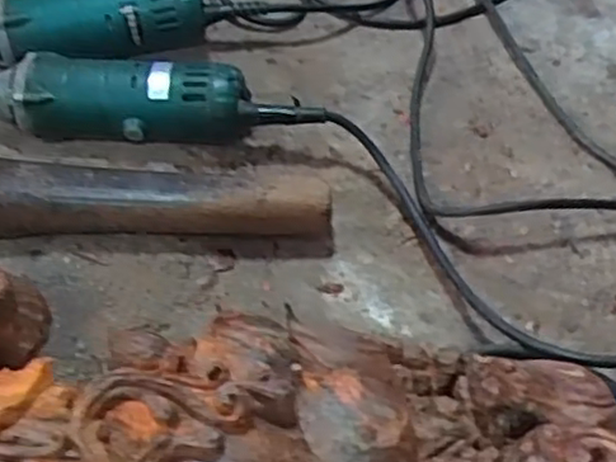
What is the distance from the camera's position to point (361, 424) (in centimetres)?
23.7

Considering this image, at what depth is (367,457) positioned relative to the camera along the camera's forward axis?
234 millimetres

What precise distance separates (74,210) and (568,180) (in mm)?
329

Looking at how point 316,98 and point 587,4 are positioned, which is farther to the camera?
point 587,4

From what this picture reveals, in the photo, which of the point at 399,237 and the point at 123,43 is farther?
the point at 123,43

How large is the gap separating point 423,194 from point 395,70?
134 millimetres

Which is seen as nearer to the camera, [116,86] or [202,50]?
[116,86]

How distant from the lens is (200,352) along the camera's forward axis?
266mm

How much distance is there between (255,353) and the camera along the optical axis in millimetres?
261

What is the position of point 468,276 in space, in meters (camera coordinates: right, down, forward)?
(0.100, 0.028, 0.519)

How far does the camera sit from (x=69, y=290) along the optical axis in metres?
0.484

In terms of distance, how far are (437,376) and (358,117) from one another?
0.324m

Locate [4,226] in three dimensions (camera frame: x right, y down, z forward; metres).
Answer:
(-0.186, -0.003, 0.494)

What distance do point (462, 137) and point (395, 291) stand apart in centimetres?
14.4

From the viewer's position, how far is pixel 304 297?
504mm

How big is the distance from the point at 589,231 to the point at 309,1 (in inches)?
12.03

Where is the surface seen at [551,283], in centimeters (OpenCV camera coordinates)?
(15.0, 3.2, 51.4)

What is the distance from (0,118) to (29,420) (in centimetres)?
34.1

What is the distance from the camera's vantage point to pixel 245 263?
20.18 inches

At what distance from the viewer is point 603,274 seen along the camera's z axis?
51.9cm

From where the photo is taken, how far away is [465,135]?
59.5 centimetres

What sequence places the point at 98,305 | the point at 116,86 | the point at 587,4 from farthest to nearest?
1. the point at 587,4
2. the point at 116,86
3. the point at 98,305

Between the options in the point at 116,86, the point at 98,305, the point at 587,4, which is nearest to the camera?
the point at 98,305
